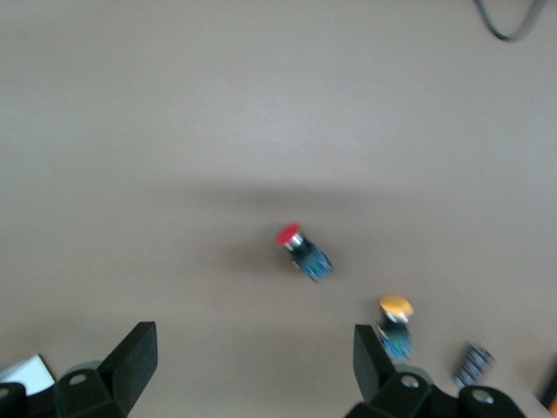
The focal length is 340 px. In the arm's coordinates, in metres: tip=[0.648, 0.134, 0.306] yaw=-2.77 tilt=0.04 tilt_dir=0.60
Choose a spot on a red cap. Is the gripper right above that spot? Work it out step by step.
Red cap: at (283, 239)
Where the gripper would land: (278, 225)
Offset right in the image ≈ 0.007 m
Offset up in the image ≈ -0.015 m
Image right, in the arm's axes = (cos(yaw), sin(yaw)) = (cos(-2.77), sin(-2.77)) = (-0.932, -0.363)
Image up, in the arm's axes = (-sin(yaw), cos(yaw)) = (0.363, -0.932)
Move = offset right · image right + offset up · image up = 0.007 · (-0.932, -0.363) + (-0.015) · (0.363, -0.932) = (-0.012, 0.011) m
Goal = tip + move = (0.648, 0.134) + (-0.012, 0.011) = (0.636, 0.145) m
Length of the move = √((-0.012)² + 0.011²) = 0.016 m
Lined up (within 0.02 m)? 0.016 < 0.02, so yes
